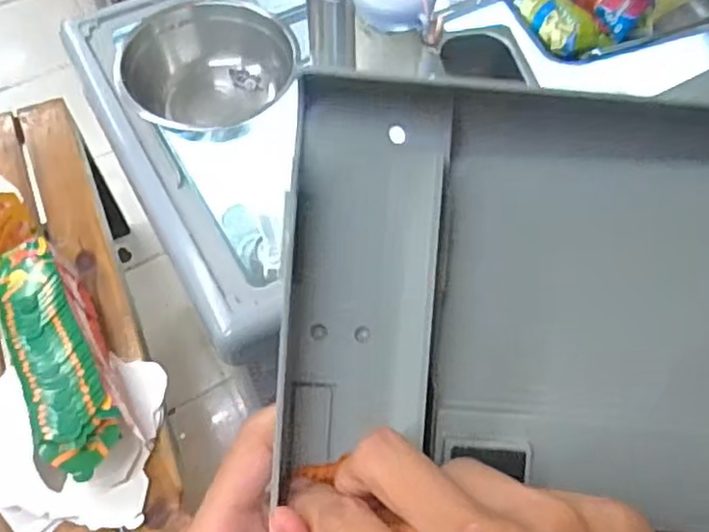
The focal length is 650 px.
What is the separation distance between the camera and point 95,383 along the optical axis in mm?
871

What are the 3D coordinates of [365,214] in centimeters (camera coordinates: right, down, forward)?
(0.4, -1.8, 22.4)

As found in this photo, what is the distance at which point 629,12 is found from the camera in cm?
82.0

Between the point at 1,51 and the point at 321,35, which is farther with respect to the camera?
the point at 1,51

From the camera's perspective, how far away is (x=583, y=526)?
0.526ft

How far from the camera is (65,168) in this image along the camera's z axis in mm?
1227

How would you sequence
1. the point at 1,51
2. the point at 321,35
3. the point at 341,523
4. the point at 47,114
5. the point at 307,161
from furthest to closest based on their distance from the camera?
1. the point at 1,51
2. the point at 47,114
3. the point at 321,35
4. the point at 307,161
5. the point at 341,523

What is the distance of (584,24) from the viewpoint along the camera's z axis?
858 millimetres

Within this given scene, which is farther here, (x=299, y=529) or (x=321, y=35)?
(x=321, y=35)

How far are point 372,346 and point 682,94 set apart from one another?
79.0 cm

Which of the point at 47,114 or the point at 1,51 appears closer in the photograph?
the point at 47,114

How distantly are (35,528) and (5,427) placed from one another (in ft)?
0.506

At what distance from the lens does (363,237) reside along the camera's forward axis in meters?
0.224

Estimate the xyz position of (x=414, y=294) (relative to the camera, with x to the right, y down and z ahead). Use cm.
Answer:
(2.0, 1.0, 21.5)

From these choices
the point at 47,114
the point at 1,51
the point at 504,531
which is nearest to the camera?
the point at 504,531

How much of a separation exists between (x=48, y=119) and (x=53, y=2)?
1.187 m

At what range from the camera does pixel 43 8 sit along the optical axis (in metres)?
2.180

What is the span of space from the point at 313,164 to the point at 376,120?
27mm

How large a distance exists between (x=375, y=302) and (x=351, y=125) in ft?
0.201

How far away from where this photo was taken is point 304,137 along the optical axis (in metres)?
0.220

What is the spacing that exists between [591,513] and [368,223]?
0.371 ft

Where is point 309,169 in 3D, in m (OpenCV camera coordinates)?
(-0.015, -0.033, 0.223)

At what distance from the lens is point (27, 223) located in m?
1.072
